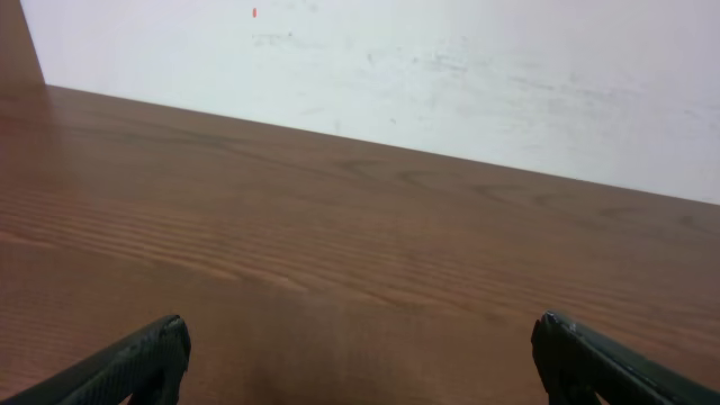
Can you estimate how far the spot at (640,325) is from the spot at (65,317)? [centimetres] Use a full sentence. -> A straight line from the spot at (65,317) to the spot at (640,325) would be 49.5 cm long.
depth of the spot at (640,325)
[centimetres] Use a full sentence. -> The camera sees the spot at (640,325) at a depth of 35.1 cm.
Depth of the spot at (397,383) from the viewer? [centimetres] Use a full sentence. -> The camera's distance to the spot at (397,383) comes out to 26.2 cm.
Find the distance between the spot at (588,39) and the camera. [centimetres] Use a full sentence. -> The range from the camera to the spot at (588,39) is 51.5 cm.
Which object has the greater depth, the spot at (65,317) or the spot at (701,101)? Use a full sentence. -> Between the spot at (65,317) and the spot at (701,101), the more distant from the lens is the spot at (701,101).
